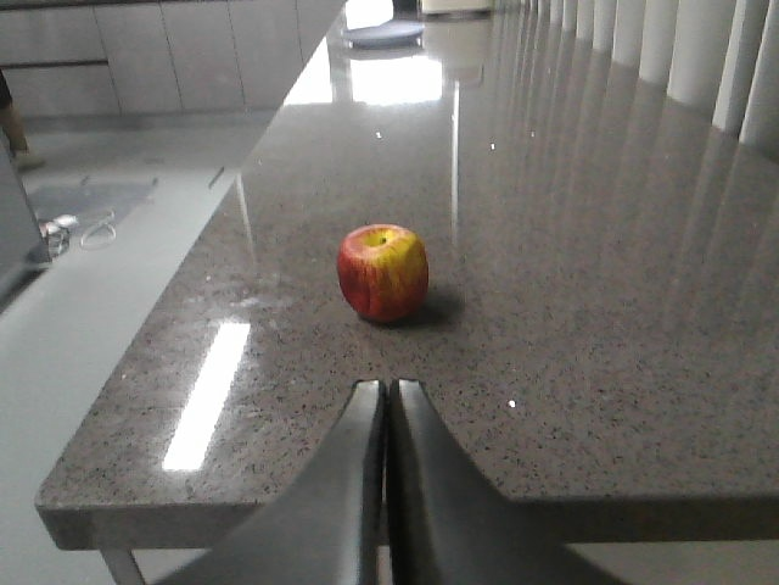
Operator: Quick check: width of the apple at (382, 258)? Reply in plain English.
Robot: Around 68mm across.
